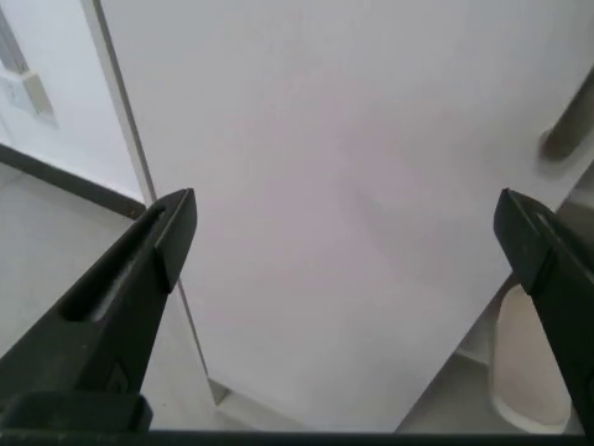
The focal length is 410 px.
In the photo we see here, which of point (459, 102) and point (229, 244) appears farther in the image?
point (229, 244)

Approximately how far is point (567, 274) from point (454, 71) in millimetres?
133

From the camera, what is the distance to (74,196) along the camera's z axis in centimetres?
110.5

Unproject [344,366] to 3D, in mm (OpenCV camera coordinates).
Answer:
(52, 156, 441)

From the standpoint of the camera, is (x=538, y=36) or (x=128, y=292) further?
(x=538, y=36)

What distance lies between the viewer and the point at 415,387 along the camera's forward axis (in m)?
0.411

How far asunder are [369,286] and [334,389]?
0.727 ft

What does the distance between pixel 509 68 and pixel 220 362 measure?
1.706 ft

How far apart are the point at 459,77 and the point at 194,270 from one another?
32.1cm

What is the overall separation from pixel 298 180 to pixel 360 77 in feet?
0.292

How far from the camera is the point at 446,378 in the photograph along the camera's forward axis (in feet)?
2.166

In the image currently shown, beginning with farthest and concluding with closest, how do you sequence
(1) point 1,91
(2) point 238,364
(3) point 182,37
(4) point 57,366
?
(1) point 1,91 → (2) point 238,364 → (3) point 182,37 → (4) point 57,366

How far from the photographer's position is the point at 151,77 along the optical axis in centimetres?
27.1

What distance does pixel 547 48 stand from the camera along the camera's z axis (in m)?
0.168

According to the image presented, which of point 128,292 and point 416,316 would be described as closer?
point 128,292

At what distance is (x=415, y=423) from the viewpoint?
61.8 centimetres

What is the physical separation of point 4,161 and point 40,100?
384mm

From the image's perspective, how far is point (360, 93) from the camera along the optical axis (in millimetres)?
219

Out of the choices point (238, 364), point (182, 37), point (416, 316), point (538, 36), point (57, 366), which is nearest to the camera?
point (57, 366)

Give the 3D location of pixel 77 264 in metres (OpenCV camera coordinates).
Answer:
(-0.509, 0.096, 0.972)

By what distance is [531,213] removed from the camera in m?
0.109

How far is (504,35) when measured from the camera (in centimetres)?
17.1

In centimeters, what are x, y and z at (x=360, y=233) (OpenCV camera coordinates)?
(4.6, 0.7, 29.1)
